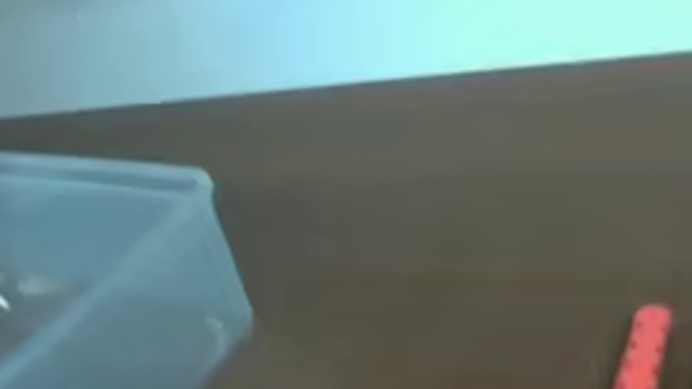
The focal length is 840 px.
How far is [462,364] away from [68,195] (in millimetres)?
269

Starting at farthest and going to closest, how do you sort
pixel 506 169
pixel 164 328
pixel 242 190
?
pixel 242 190 → pixel 506 169 → pixel 164 328

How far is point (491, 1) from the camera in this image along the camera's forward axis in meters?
0.653

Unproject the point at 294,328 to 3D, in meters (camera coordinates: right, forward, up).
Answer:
(-0.028, 0.481, -0.074)

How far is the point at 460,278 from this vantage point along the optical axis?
0.469 metres

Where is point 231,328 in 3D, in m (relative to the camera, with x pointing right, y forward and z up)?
(-0.063, 0.485, -0.075)

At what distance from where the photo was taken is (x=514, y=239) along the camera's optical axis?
1.576 ft

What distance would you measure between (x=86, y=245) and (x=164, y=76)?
332 millimetres

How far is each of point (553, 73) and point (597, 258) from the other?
0.231 metres

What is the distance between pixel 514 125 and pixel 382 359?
22.7 centimetres

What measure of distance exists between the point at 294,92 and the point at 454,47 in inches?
6.27

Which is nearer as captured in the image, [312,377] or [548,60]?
[312,377]

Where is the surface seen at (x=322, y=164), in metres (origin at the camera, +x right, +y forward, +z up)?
(-0.016, 0.634, 0.023)

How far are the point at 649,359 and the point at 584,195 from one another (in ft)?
0.524

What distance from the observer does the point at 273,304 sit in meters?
0.507

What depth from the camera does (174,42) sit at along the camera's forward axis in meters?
0.817

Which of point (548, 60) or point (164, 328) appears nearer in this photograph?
point (164, 328)

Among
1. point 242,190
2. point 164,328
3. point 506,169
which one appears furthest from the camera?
point 242,190

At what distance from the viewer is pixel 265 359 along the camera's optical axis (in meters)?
0.467

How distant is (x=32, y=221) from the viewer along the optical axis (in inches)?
22.85

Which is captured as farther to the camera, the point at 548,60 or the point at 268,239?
the point at 548,60

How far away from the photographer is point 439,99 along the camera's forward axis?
2.179 feet

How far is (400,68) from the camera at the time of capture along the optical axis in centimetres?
72.8
